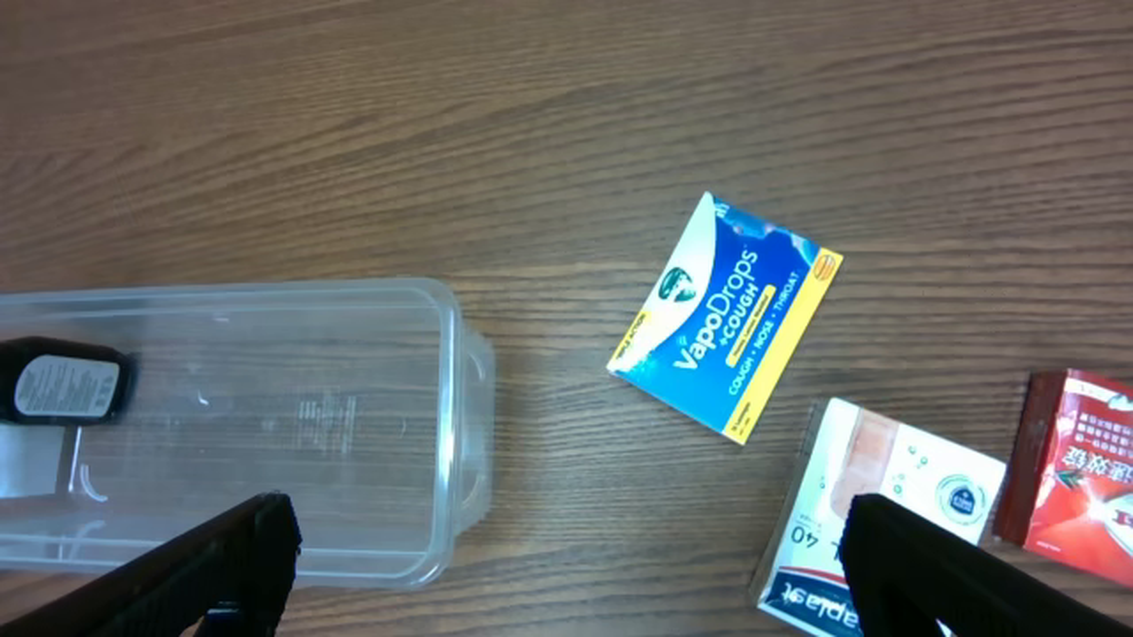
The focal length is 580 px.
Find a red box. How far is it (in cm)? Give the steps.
Pixel: (1064, 515)
Edges: (1061, 561), (1108, 379)
Apparent size = √((1108 − 1061)² + (561 − 379)²) = 188 px
Actual size ≈ 8.7 cm
Depth = focal length × actual size / apparent size = 580 × 8.7 / 188 = 26.8 cm
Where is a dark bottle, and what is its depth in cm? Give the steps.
Pixel: (64, 379)
Edges: (67, 342), (67, 423)
Apparent size = 423 − 342 = 81 px
Actual size ≈ 5.1 cm
Depth = focal length × actual size / apparent size = 580 × 5.1 / 81 = 36.5 cm
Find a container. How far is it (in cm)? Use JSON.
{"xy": [312, 390], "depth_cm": 36.7}
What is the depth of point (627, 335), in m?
0.31
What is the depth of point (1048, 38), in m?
0.33
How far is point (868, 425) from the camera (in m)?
0.27
